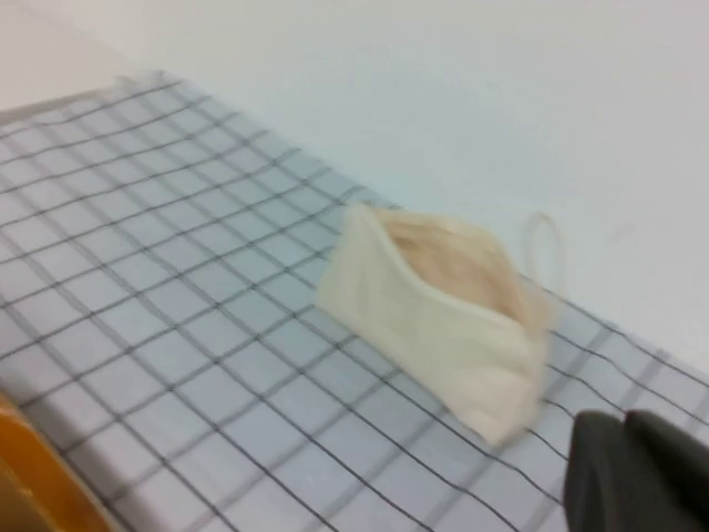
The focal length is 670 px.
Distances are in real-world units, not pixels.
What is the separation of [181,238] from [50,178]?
6.04 inches

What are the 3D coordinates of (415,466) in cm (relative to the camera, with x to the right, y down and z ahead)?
(4.2, 12.3, 44.8)

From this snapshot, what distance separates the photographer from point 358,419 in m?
0.47

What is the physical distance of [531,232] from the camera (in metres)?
0.62

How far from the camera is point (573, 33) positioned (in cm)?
53.2

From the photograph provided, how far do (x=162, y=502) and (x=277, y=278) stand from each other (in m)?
0.23

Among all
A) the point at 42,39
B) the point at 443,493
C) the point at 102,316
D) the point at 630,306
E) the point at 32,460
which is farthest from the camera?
the point at 42,39

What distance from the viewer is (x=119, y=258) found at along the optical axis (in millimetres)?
572

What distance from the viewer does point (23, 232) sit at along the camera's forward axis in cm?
58.0

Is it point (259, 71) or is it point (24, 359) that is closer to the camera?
point (24, 359)

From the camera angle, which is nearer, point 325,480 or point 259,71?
point 325,480

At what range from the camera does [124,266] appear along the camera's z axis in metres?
0.56

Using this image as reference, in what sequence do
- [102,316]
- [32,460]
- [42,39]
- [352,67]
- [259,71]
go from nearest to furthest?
[32,460], [102,316], [352,67], [259,71], [42,39]

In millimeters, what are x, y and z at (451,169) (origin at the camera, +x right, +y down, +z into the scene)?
(96, -108, 653)

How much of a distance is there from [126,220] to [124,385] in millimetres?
207

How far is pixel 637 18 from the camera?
1.635 ft

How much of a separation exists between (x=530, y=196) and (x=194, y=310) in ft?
1.03

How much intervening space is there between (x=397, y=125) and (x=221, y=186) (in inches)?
7.49

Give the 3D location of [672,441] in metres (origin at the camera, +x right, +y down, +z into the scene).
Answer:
(0.049, 0.024, 0.103)

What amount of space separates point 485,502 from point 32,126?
603 millimetres

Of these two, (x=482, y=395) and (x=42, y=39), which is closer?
(x=482, y=395)

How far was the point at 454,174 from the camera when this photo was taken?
65.2 cm

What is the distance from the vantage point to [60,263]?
0.55 m
